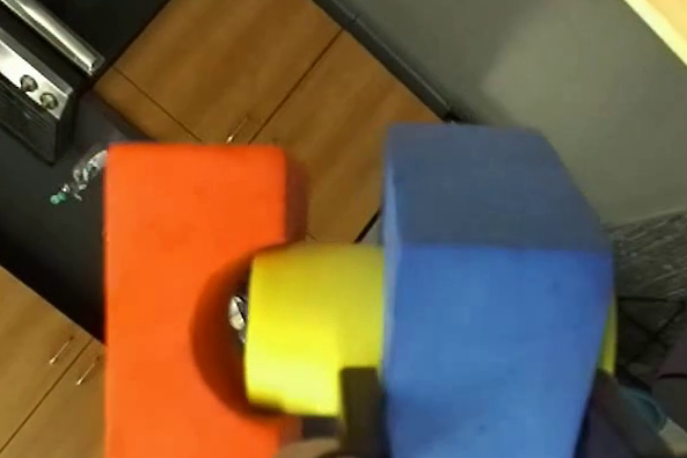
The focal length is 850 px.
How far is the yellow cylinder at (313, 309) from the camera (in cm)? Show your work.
Real span ≈ 3.5 cm
Endpoints: (313, 242), (313, 414)
Apparent span = 414 − 242 = 172 px
Depth = focal length × real span / apparent span = 850 × 3.5 / 172 = 17.3 cm
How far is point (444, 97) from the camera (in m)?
2.744
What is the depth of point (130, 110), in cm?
272.0
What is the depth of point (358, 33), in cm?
278.3
